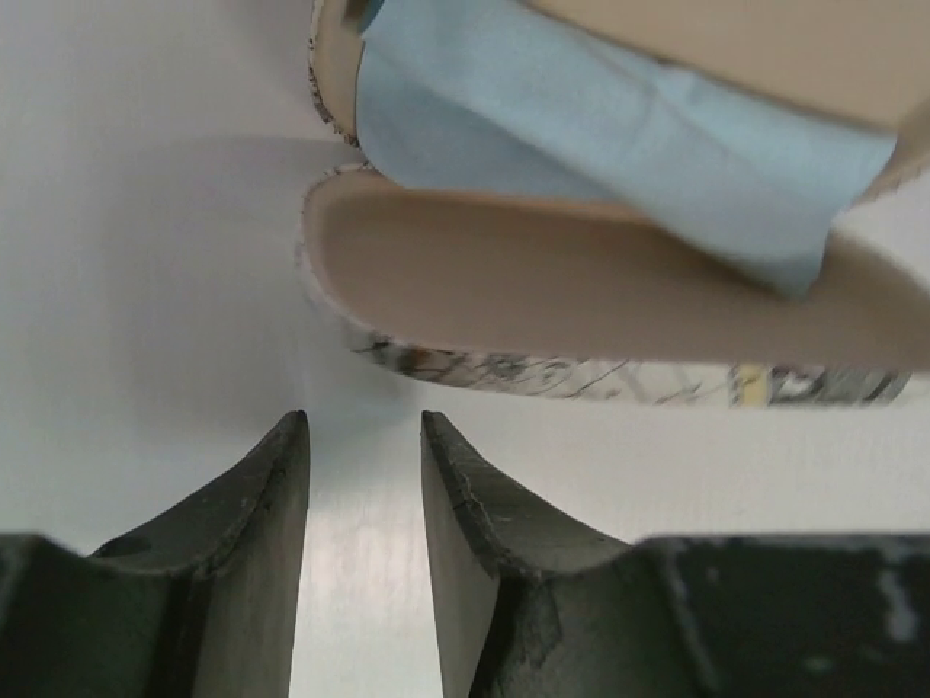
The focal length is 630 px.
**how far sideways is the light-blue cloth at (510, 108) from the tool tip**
0.030 m right

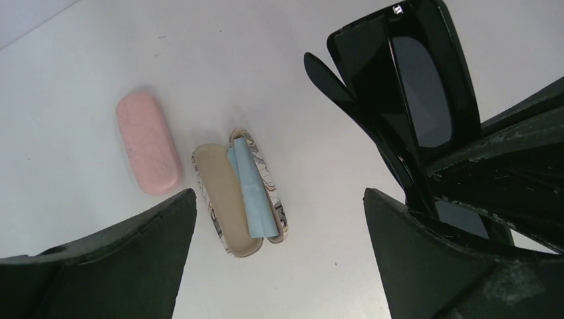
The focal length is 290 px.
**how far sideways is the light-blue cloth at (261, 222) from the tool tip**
0.027 m left

